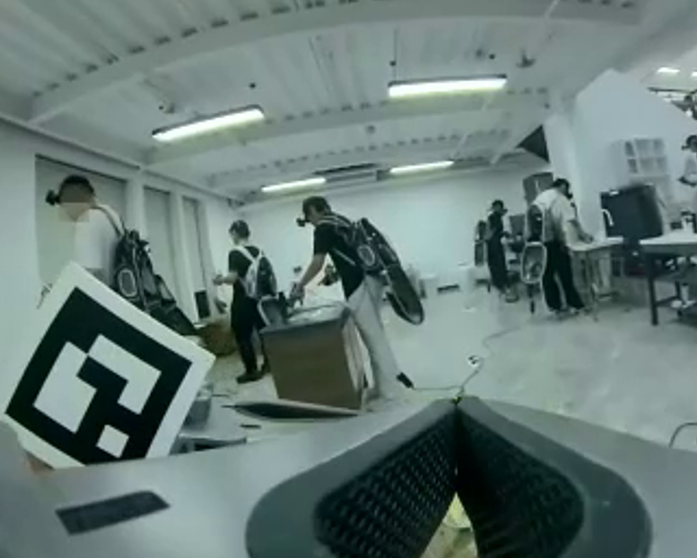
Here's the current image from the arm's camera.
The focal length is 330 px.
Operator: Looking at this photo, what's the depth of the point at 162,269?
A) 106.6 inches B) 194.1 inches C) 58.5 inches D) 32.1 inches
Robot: B)
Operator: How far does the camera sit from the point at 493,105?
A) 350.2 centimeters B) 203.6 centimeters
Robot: A)
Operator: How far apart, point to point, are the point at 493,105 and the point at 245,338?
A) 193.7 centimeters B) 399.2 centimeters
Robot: B)
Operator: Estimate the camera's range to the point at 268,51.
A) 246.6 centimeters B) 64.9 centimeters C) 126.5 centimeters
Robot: A)
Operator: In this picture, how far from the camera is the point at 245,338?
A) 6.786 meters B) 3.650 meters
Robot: B)
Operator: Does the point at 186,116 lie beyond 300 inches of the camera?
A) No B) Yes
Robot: A)
